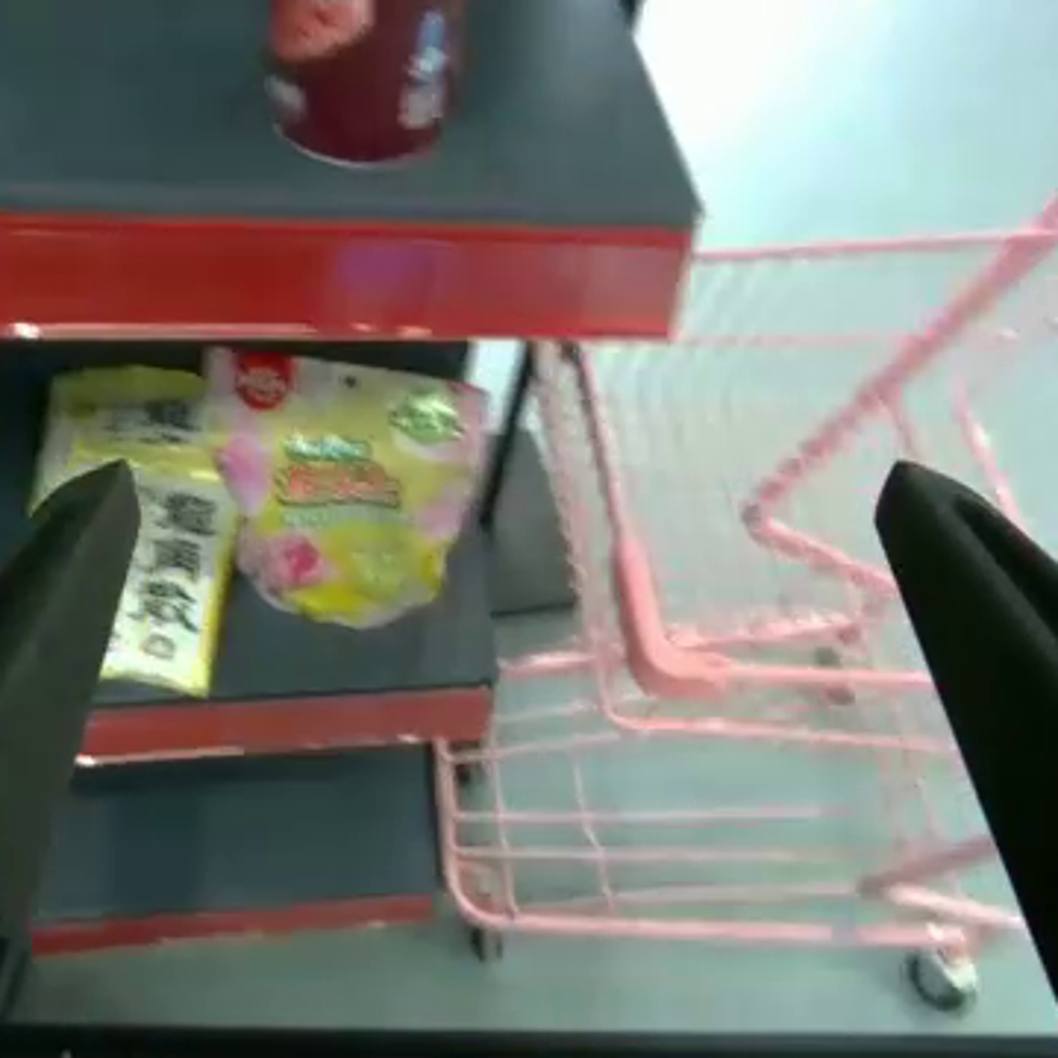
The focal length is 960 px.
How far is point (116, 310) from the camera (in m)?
0.322
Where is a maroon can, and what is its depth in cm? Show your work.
Position in the image: (362, 54)
Edge pixels: (271, 82), (451, 82)
Size in pixels = 451 - 271 = 180 px
True size ≈ 5.8 cm
Distance = focal length × true size / size in pixels = 960 × 5.8 / 180 = 30.9 cm
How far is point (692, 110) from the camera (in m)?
2.019
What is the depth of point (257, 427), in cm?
59.0
